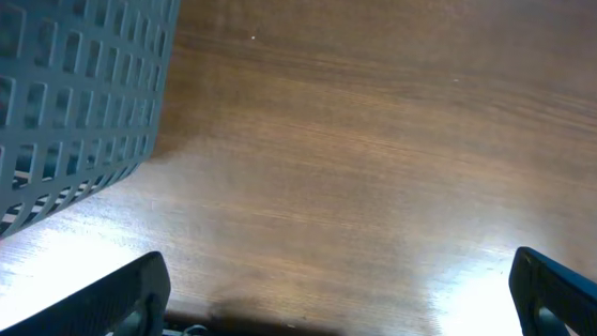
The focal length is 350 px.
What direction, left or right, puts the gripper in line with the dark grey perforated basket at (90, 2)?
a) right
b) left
b
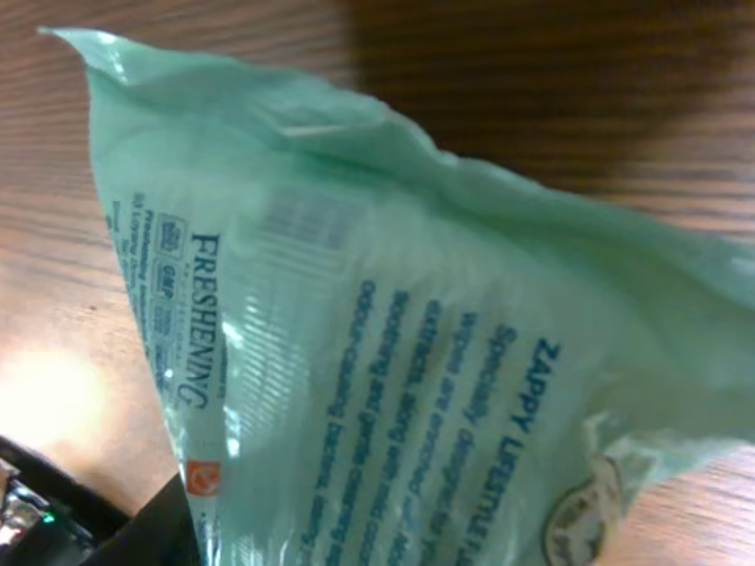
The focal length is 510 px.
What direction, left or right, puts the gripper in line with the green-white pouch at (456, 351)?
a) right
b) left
a
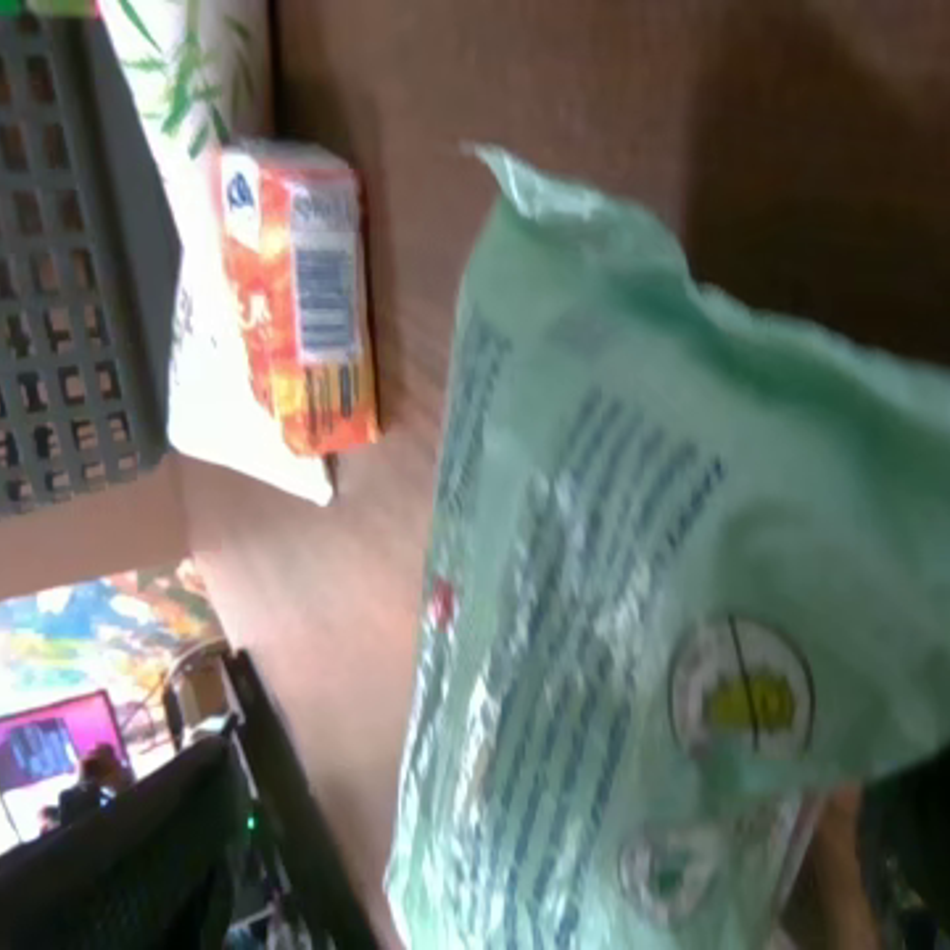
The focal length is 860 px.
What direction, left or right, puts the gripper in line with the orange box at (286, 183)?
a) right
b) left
b
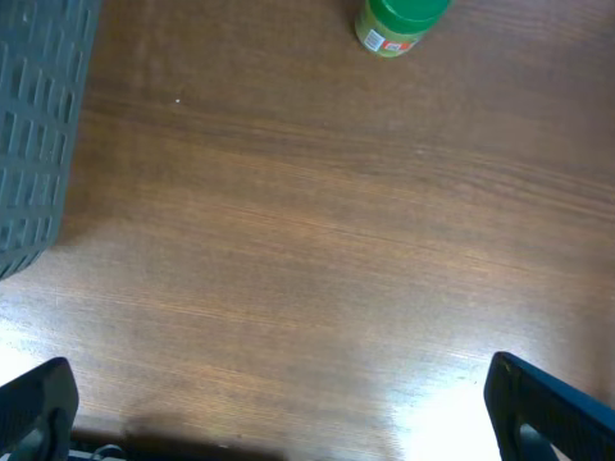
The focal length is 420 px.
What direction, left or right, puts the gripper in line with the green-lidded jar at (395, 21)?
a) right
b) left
a
